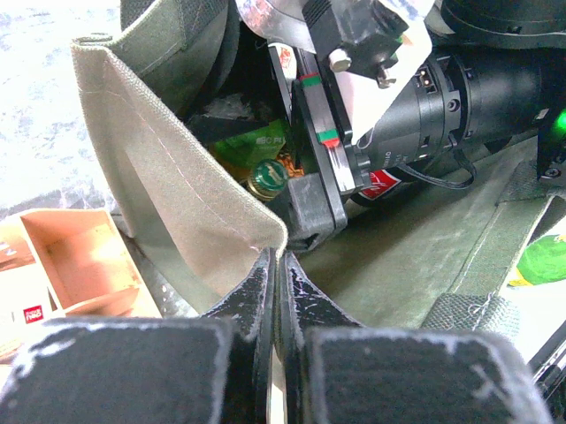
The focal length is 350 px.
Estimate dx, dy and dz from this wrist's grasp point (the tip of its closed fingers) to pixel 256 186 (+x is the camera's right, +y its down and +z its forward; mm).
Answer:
(-20, -39, 99)

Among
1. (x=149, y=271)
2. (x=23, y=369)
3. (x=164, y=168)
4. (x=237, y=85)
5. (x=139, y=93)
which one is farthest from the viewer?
(x=149, y=271)

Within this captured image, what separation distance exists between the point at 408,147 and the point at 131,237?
29.3 centimetres

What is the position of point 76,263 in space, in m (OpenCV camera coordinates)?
(-0.201, 0.048, 0.336)

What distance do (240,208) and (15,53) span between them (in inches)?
16.64

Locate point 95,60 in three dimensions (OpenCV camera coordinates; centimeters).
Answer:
(-6.8, -5.7, 12.6)

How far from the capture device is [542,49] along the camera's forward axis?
0.158 meters

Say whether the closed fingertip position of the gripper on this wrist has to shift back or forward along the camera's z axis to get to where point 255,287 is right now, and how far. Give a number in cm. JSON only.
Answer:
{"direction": "back", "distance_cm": 4.6}

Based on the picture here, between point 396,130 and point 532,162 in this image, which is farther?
point 532,162

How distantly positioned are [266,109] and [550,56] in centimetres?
14.6

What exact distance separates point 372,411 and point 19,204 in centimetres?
41.1

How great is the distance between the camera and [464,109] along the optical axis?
0.161 metres

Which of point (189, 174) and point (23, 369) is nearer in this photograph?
point (23, 369)

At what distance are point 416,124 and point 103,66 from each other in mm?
134

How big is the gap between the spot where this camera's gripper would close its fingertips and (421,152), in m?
0.090

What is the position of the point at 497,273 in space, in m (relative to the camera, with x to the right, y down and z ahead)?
(0.107, 0.029, 0.171)

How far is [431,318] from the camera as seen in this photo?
178 millimetres

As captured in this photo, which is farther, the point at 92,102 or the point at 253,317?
the point at 92,102

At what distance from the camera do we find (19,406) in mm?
30

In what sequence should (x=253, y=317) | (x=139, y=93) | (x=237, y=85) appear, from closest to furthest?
(x=253, y=317)
(x=139, y=93)
(x=237, y=85)

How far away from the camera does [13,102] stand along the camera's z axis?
0.371m

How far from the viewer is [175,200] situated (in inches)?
6.60

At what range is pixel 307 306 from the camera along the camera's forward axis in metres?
0.091

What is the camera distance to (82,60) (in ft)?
0.411

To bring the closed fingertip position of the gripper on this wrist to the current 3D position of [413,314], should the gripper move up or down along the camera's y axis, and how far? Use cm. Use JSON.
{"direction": "down", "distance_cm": 3.7}

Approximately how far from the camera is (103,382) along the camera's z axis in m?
0.031

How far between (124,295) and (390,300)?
23.1 centimetres
